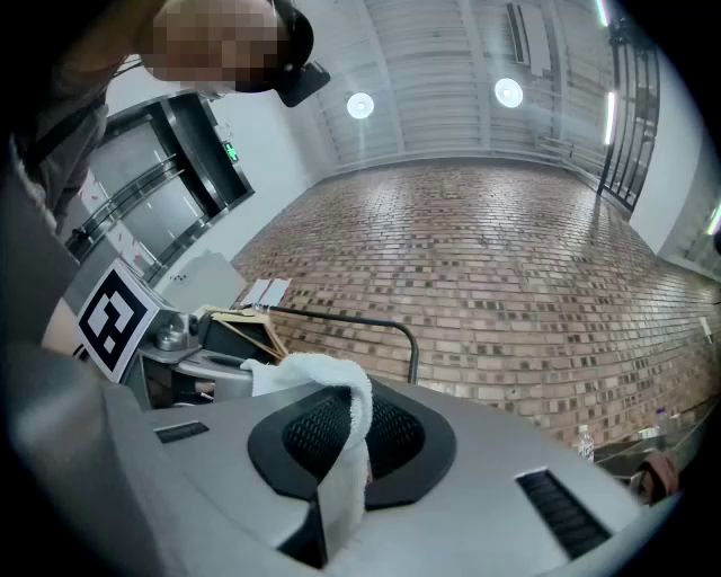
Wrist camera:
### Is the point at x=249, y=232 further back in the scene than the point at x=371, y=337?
Yes

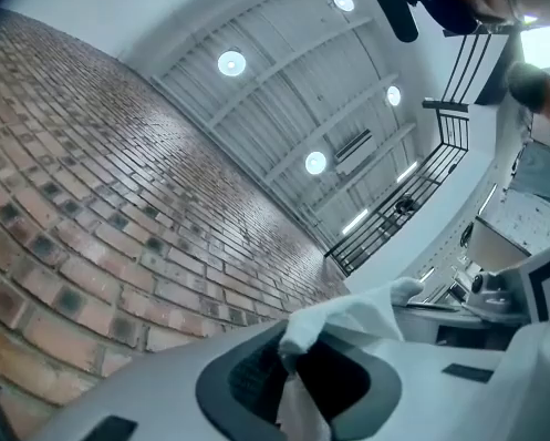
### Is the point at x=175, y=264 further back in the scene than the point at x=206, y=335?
Yes

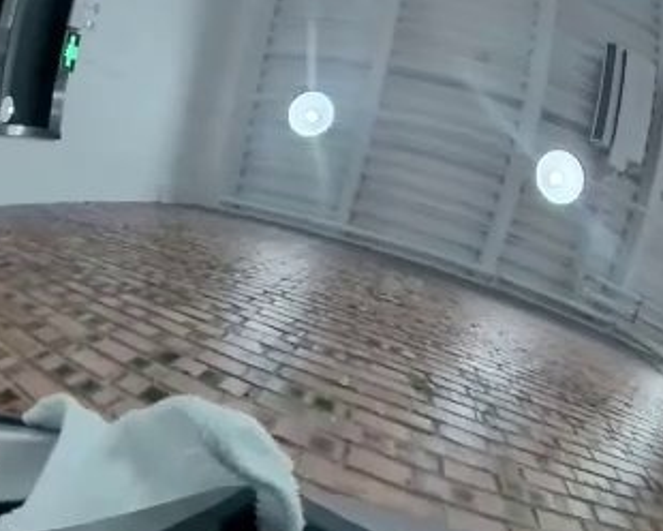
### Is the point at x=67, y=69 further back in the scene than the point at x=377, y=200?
No

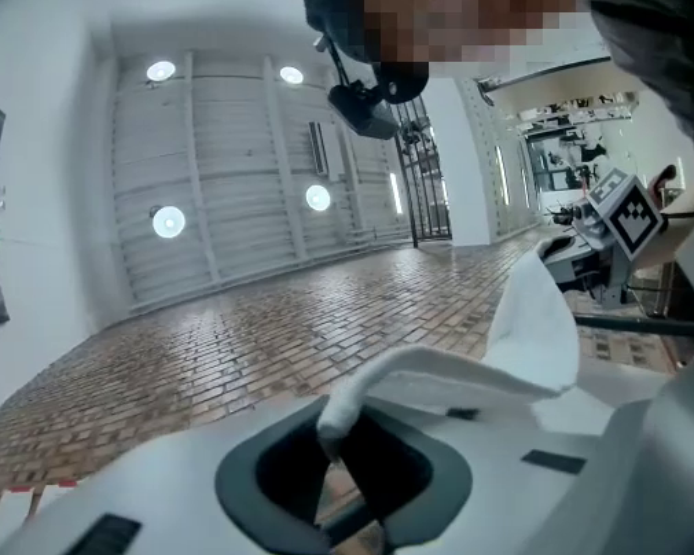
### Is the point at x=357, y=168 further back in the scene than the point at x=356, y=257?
Yes

